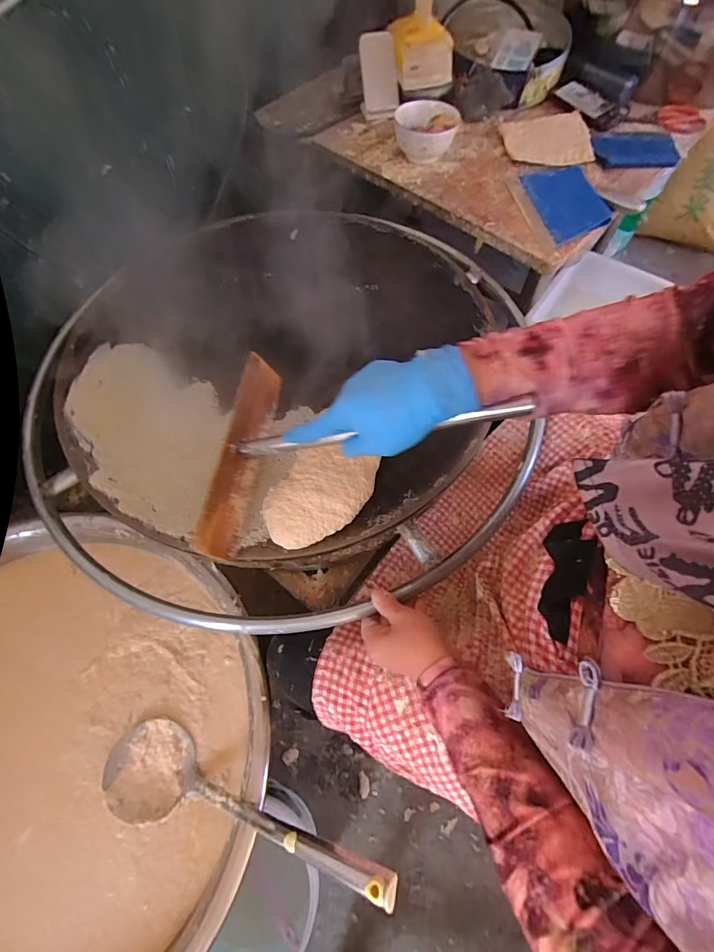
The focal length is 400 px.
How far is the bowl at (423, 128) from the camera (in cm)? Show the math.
Edge pixels: (393, 121), (461, 121)
True size: about 12.7 cm
Size in the image = 461 - 393 = 68 px
Depth = focal length * true size / size in the image = 400 * 12.7 / 68 = 74.7 cm
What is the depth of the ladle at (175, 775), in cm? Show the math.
Edge pixels: (102, 773), (397, 878)
True size: about 35.0 cm
Size in the image = sqrt((397 - 102)^2 + (878 - 773)^2) = 313 px
Depth = focal length * true size / size in the image = 400 * 35.0 / 313 = 44.7 cm
